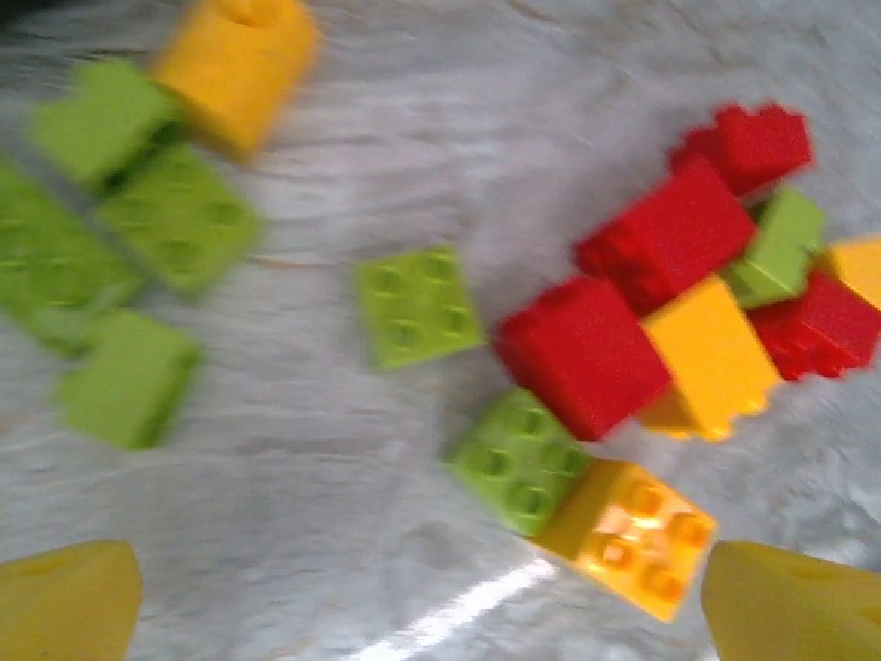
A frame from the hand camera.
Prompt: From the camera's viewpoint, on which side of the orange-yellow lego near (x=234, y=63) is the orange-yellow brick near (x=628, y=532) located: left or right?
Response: right

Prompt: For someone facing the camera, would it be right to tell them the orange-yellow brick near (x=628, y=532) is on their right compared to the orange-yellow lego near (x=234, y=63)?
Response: no

